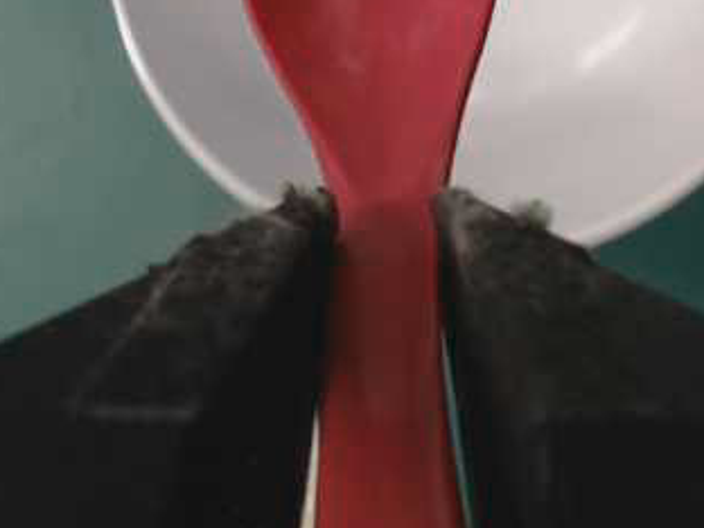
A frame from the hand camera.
What's the camera's distance to the point at (689,44)? No need to be exact.
=> about 338 millimetres
Work out how far the point at (23,323) is from the camera's viewpoint. No need to be exact.
=> about 406 millimetres
I'd like to know which is nearer the camera: the point at (172,240) or the point at (192,64).
=> the point at (192,64)
How much is the distance from the point at (689,44) to the point at (576,64)? No need to be exact.
=> about 32 millimetres
How far is the point at (578,5) to the point at (192,64)? No need to be exact.
=> about 98 millimetres
From this vantage point, how far off is the point at (578,5)? No need to be exact.
=> about 361 millimetres
How far off is the point at (143,39) from the point at (23,323)? No need to be exact.
=> about 110 millimetres
